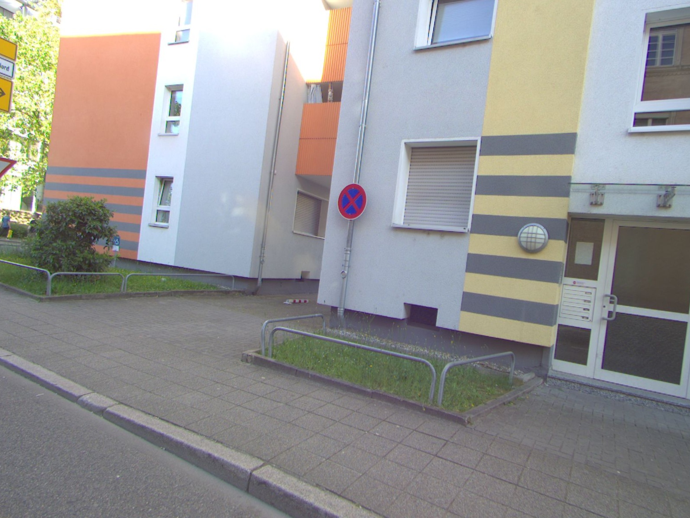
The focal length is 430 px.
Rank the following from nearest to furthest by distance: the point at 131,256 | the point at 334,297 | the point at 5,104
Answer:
the point at 334,297
the point at 5,104
the point at 131,256

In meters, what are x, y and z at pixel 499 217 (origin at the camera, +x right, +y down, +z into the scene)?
(2.21, -0.56, 6.04)

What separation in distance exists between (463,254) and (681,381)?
305cm

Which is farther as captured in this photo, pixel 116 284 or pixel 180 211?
pixel 180 211

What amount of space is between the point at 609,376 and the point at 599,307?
89cm

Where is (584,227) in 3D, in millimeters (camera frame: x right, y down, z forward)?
(3350, -418, 5875)

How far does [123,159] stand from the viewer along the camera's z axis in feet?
47.6

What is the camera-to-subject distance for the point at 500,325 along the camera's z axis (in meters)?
5.96

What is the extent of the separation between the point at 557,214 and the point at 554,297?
3.54 feet

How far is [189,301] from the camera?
31.9ft

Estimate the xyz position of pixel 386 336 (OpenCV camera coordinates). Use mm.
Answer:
(696, 1243, 7033)

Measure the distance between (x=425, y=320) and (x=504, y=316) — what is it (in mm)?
1337

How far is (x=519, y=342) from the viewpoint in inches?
228

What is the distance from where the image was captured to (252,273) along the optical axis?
39.3 ft

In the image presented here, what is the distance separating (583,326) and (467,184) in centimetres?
259

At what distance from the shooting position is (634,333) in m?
5.43

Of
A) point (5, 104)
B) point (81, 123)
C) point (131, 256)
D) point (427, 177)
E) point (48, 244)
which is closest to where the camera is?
point (427, 177)

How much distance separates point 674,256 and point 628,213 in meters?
2.30

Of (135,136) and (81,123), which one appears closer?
(135,136)

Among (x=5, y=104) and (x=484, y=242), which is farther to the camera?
(x=5, y=104)

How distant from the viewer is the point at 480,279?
6.16 m

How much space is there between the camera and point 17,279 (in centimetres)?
916

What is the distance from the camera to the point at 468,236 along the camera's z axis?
20.6 feet
